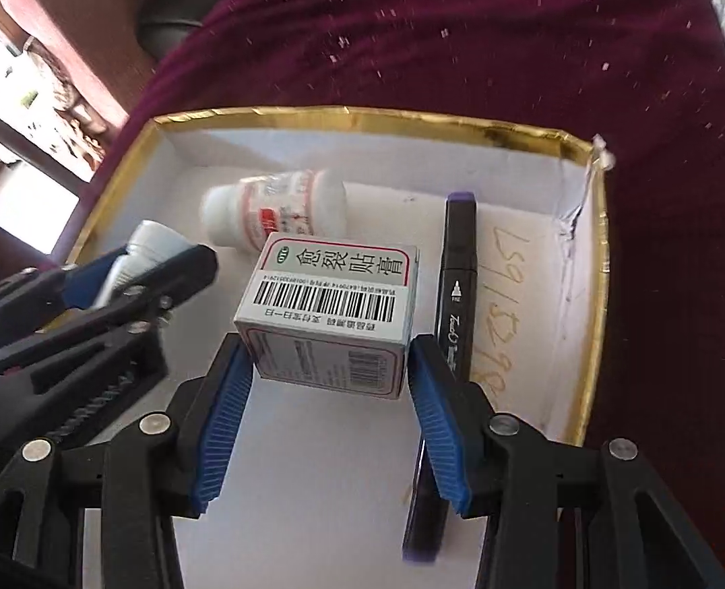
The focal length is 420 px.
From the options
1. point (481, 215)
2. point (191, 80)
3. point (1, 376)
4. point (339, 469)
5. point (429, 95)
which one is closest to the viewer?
point (1, 376)

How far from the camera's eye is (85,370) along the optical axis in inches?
3.57

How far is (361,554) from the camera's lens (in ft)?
0.442

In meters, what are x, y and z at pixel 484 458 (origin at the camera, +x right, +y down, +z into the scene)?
(0.024, 0.032, 0.074)

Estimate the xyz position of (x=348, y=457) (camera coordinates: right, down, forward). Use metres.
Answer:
(-0.005, 0.062, 0.150)

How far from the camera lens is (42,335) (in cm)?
10.0

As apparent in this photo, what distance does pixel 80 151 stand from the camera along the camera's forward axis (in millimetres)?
1235

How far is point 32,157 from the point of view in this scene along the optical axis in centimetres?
45.3

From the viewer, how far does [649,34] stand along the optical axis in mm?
176

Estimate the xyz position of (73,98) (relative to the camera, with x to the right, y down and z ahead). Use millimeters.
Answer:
(-924, -604, 982)

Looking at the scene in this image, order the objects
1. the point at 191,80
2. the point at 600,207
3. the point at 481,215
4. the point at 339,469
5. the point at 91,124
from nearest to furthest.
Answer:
the point at 600,207, the point at 339,469, the point at 481,215, the point at 191,80, the point at 91,124

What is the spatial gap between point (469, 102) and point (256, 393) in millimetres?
174

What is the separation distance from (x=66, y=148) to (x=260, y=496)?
1.745 m

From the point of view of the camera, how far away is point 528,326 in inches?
5.89

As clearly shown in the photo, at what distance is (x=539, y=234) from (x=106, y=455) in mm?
165

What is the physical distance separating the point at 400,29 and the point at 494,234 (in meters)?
0.158

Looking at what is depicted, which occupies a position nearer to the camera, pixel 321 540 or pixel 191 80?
pixel 321 540

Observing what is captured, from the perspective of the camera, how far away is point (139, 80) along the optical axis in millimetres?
999

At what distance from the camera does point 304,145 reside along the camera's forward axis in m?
0.184

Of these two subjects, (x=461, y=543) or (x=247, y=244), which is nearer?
(x=461, y=543)

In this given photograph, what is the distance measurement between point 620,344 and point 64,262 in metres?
0.305

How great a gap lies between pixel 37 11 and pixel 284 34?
3.201ft
